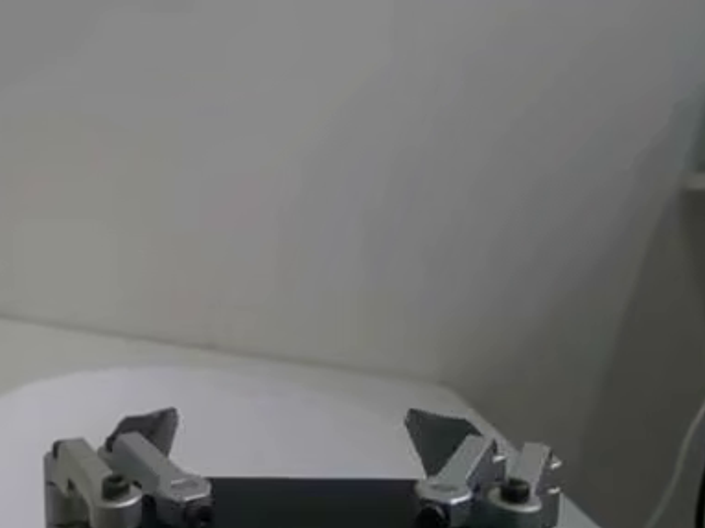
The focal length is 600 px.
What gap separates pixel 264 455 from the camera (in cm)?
41.1

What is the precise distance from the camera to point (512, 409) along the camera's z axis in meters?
0.75

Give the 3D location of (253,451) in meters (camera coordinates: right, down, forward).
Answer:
(-0.070, 0.131, 0.412)

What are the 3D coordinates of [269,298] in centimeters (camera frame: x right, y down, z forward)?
(-9.1, 3.8, 64.7)

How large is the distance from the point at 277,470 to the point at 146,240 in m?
0.31

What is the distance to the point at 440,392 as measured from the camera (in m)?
0.68

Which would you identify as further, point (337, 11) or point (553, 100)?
point (553, 100)

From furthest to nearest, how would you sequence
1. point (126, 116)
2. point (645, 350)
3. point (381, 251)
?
point (645, 350), point (381, 251), point (126, 116)

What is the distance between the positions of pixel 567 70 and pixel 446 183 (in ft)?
0.58

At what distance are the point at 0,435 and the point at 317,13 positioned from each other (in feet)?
1.58

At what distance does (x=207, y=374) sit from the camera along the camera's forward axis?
47.1 cm

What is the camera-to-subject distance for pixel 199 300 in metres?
0.63

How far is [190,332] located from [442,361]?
292mm

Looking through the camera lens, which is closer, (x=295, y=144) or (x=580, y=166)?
(x=295, y=144)

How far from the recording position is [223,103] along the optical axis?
0.60 m

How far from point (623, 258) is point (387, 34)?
0.38 m

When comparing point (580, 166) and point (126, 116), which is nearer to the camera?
point (126, 116)

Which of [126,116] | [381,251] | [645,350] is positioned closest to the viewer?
[126,116]

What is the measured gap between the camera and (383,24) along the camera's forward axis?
2.052ft

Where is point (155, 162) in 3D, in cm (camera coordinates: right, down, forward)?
(-20.0, -10.3, 59.2)

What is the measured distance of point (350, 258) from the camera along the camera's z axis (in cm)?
66.3

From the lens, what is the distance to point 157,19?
22.48 inches

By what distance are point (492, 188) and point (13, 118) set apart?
50.6cm
